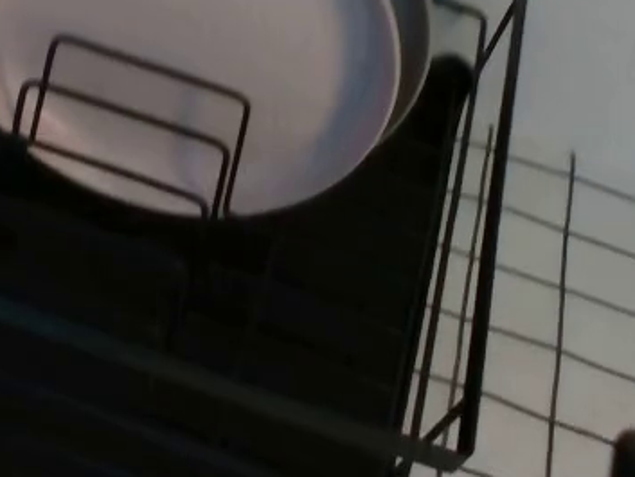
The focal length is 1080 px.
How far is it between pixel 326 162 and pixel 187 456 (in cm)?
13.7

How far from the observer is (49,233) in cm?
46.7

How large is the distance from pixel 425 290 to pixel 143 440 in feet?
0.50

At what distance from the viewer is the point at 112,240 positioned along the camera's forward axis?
475 mm

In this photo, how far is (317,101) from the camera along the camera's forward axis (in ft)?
1.52

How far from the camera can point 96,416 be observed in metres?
0.42

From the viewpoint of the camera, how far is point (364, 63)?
0.46m

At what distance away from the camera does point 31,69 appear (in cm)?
45.8

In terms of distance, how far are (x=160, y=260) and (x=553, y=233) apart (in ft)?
0.68

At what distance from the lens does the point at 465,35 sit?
567mm

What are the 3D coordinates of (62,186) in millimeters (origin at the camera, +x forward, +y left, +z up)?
(484, 115, 24)

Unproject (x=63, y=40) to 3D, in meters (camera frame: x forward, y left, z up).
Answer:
(0.450, 0.107, 0.084)

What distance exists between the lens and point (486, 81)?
0.58m

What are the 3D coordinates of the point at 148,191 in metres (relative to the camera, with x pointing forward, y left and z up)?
(0.478, 0.075, 0.021)

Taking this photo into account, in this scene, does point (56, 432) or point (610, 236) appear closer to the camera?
point (56, 432)

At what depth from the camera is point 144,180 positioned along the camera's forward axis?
0.47 metres

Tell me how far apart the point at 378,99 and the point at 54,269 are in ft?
0.51

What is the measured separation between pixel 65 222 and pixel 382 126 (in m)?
0.14

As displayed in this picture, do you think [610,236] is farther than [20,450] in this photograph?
Yes

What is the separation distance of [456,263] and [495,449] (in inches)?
3.61
